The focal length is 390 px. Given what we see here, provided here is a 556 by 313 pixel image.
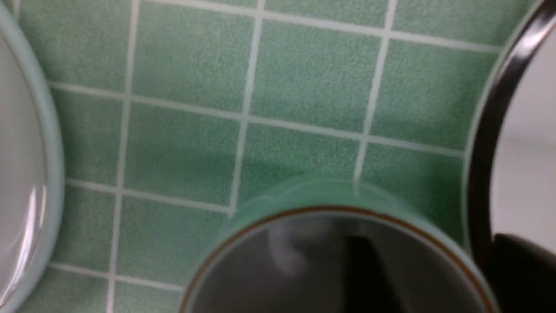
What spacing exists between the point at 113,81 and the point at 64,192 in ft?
0.171

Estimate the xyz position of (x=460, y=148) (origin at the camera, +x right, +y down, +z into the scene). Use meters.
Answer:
(0.067, -0.006, 0.151)

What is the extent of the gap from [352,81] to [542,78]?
0.064m

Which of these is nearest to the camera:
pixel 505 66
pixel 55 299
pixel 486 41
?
pixel 505 66

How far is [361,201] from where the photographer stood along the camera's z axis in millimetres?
154

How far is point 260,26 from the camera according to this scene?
5.89 inches

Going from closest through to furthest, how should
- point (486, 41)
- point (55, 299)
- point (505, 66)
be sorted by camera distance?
point (505, 66)
point (486, 41)
point (55, 299)

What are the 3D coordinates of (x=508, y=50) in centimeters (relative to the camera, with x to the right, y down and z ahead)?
(6.9, -3.5, 12.3)

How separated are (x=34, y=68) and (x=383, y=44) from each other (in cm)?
12.7

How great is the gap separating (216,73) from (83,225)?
87 mm

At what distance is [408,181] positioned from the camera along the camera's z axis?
155mm

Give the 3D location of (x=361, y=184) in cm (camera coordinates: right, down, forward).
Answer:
(3.0, 0.8, 15.6)

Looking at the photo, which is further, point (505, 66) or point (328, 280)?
point (328, 280)

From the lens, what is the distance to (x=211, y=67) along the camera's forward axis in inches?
6.05

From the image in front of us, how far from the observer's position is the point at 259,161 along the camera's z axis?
0.521ft

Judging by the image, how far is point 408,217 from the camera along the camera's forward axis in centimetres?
15.6

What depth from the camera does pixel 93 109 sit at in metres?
0.160

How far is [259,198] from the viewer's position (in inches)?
6.32

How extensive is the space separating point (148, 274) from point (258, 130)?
79 mm

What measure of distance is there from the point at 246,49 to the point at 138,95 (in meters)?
0.047

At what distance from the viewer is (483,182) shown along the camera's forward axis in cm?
12.9

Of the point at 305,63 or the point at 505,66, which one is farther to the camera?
the point at 305,63
